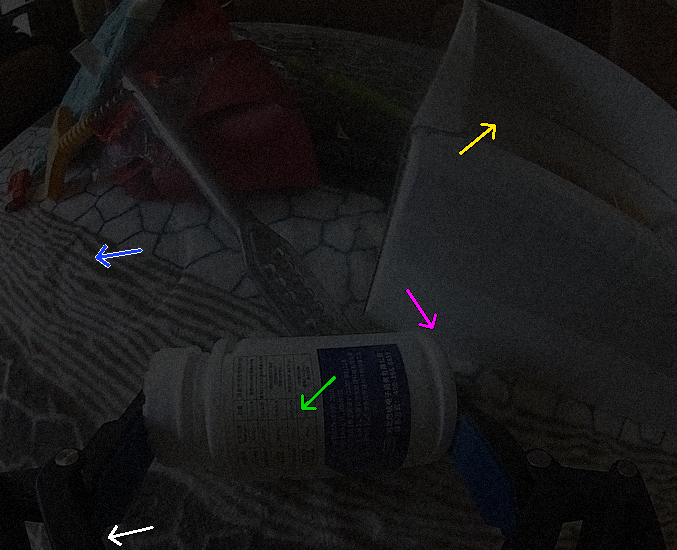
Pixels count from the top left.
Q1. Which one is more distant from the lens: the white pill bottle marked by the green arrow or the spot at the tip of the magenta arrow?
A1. spot at the tip of the magenta arrow

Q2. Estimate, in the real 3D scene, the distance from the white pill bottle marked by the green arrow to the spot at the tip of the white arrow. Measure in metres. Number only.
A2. 0.102

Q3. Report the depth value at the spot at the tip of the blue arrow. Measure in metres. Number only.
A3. 0.164

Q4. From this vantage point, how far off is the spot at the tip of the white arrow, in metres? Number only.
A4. 0.086

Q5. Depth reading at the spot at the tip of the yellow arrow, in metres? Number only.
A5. 0.273

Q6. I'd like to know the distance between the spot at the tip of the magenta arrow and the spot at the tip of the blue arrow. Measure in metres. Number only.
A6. 0.178

